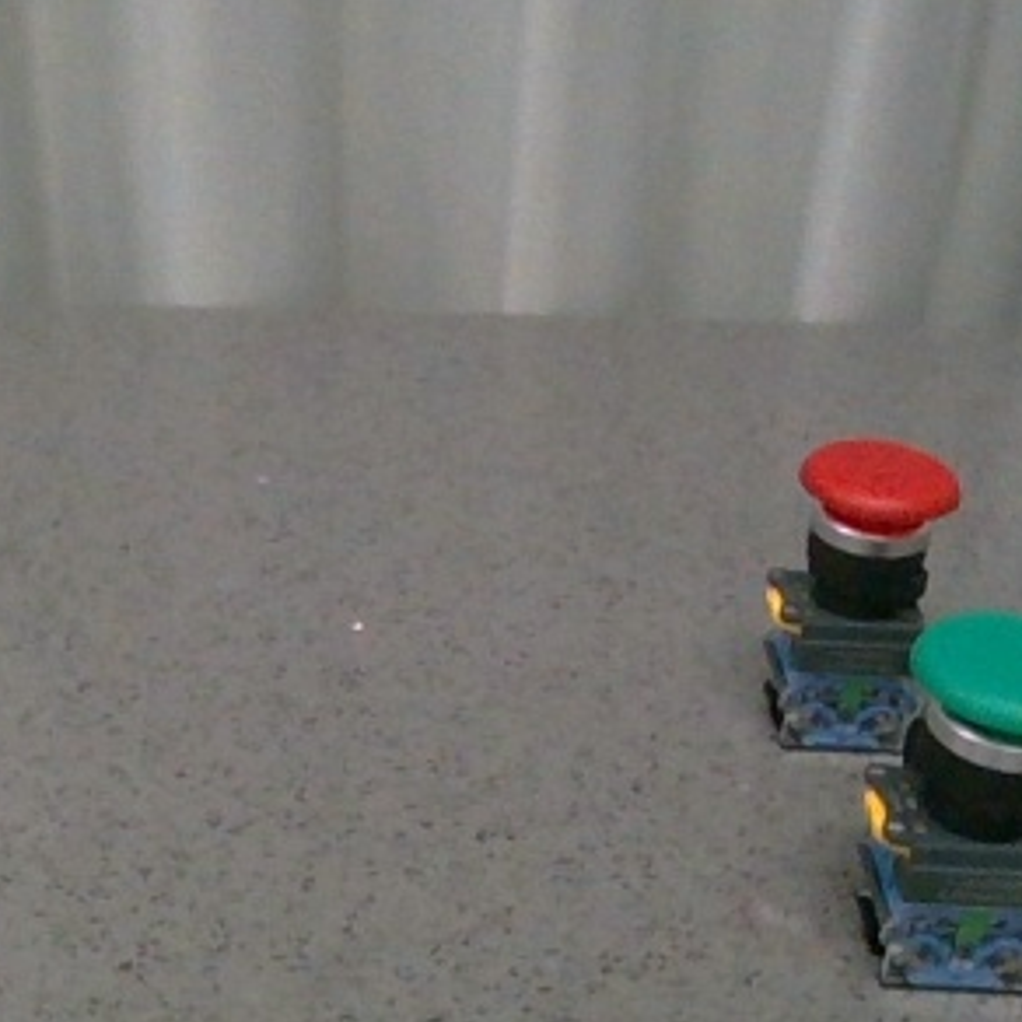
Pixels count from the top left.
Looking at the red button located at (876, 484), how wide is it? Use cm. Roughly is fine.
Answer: Around 4 cm.
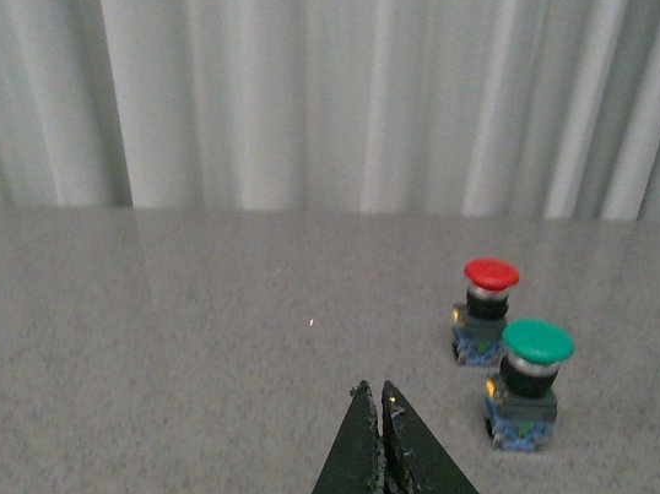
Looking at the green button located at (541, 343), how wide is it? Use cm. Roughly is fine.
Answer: Around 3 cm.
